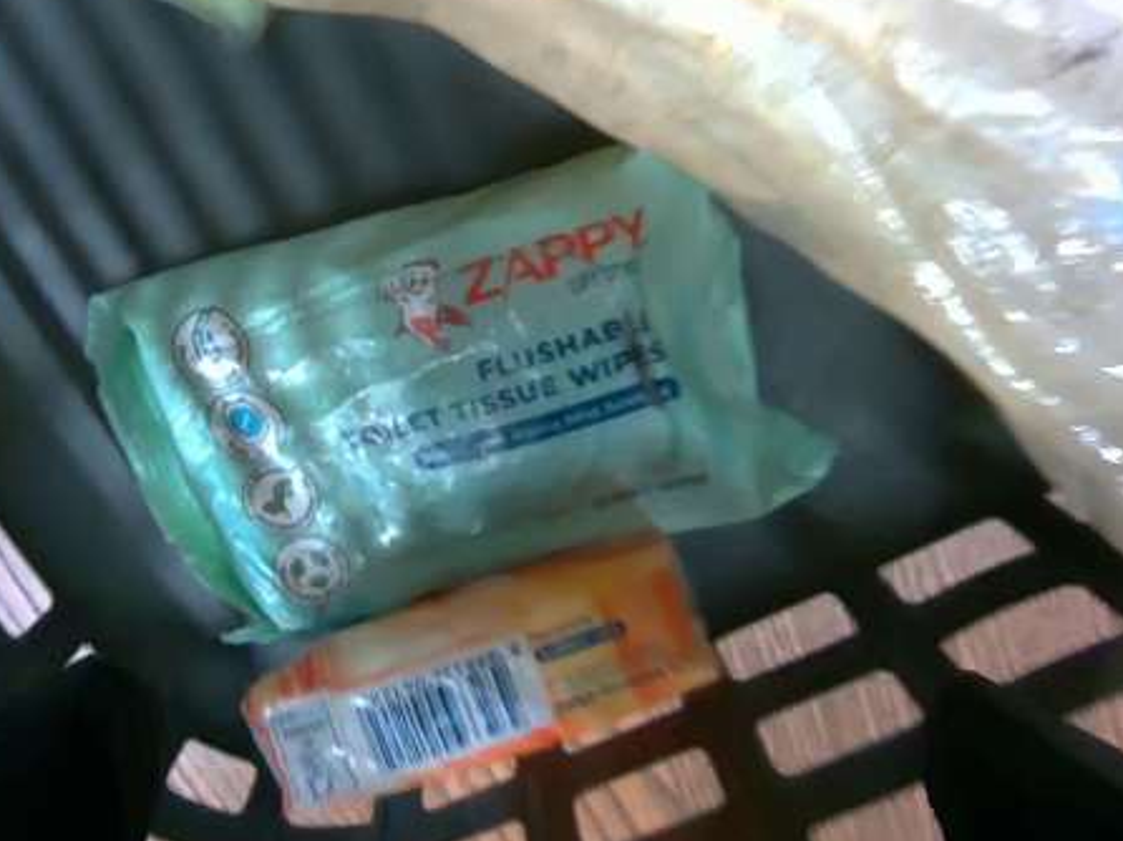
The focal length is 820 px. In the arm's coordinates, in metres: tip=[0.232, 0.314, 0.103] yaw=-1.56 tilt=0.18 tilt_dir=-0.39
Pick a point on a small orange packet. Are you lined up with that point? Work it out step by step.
Small orange packet: at (527, 663)
Where the gripper would land: (506, 505)
Offset right in the image ≈ 0.003 m
Offset up in the image ≈ -0.014 m
Image right, in the arm's axes = (cos(yaw), sin(yaw)) = (cos(-1.56), sin(-1.56)) = (0.011, -1.000)
Image up, in the arm's axes = (-sin(yaw), cos(yaw)) = (1.000, 0.011)
Move = offset right × image right + offset up × image up = 0.003 × (0.011, -1.000) + (-0.014) × (1.000, 0.011) = (-0.014, -0.003) m
New position = tip + move = (0.232, 0.314) + (-0.014, -0.003) = (0.218, 0.311) m
Length of the move = √((-0.014)² + (-0.003)²) = 0.014 m
Lined up (within 0.02 m)? 0.014 < 0.02, so yes
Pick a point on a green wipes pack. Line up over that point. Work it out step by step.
Green wipes pack: at (426, 394)
Where the gripper would land: (506, 505)
Offset right in the image ≈ -0.014 m
Offset up in the image ≈ 0.022 m
Image right, in the arm's axes = (cos(yaw), sin(yaw)) = (cos(-1.56), sin(-1.56)) = (0.011, -1.000)
Image up, in the arm's axes = (-sin(yaw), cos(yaw)) = (1.000, 0.011)
Move = offset right × image right + offset up × image up = -0.014 × (0.011, -1.000) + 0.022 × (1.000, 0.011) = (0.022, 0.014) m
New position = tip + move = (0.232, 0.314) + (0.022, 0.014) = (0.254, 0.328) m
Length of the move = √(0.022² + 0.014²) = 0.026 m
Already lined up (within 0.02 m)? 0.026 ≥ 0.02, so no
